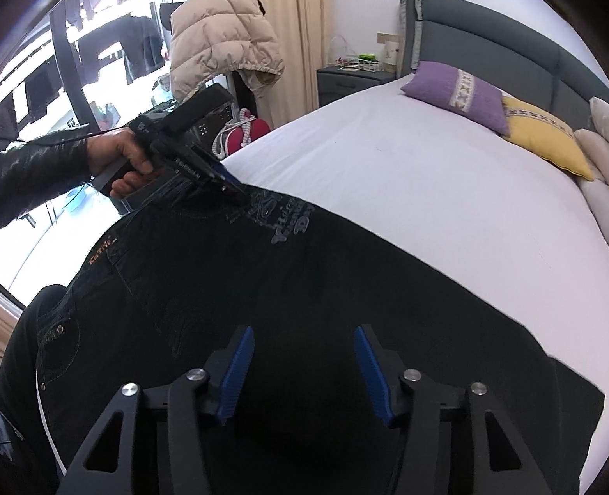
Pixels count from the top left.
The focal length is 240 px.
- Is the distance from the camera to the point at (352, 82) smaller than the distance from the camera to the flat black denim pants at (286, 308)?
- no
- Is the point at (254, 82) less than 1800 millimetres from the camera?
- yes
